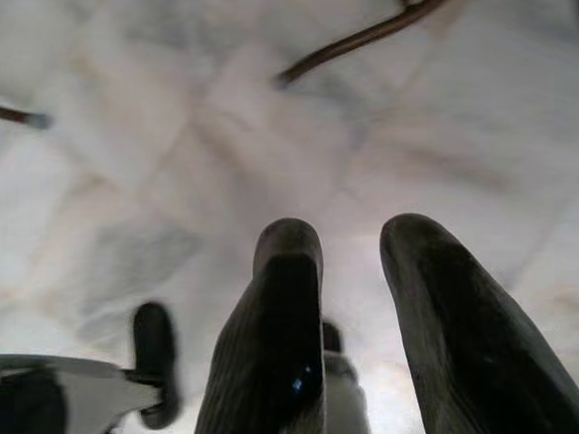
- So which is further, point (60, 299) or point (424, 276)?
- point (60, 299)
- Please compute the straight-line distance between point (185, 334) and point (195, 124).
- 35.7 centimeters
- Please tell me the depth of point (195, 124) as seen from the camera.
- 70.9 centimeters
- From the viewpoint of this shot, is point (136, 353) under 28 centimeters away? Yes or no?
- no
- Point (136, 353) from point (40, 329), distance?
- 18.3 centimeters
- What's the z-distance of point (554, 236) from the camera?
- 62.9 centimeters
- Please report the distance between the lens and point (40, 329).
- 66.9 centimeters
- Give me the range from the camera to point (185, 334).
- 64.8 centimeters
